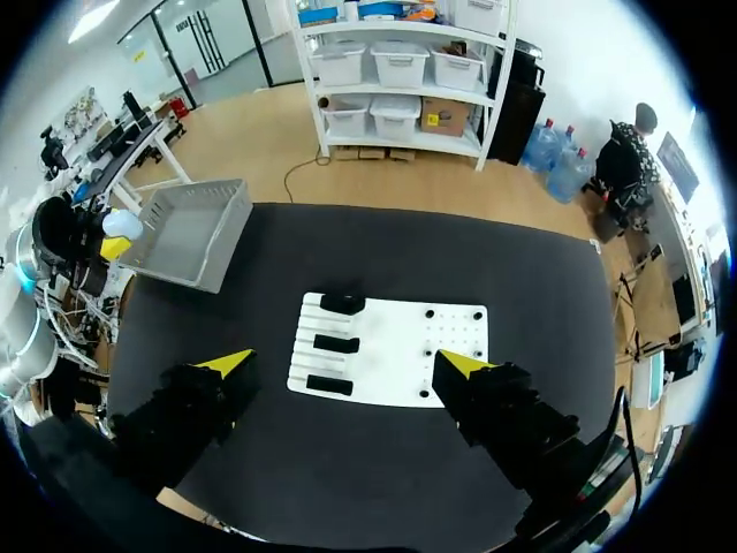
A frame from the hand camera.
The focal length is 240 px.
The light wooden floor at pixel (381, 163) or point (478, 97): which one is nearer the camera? point (478, 97)
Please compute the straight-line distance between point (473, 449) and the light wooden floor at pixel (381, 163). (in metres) 1.68
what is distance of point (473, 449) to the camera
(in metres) 0.25
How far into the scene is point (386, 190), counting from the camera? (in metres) 1.48
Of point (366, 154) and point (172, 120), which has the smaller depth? point (366, 154)
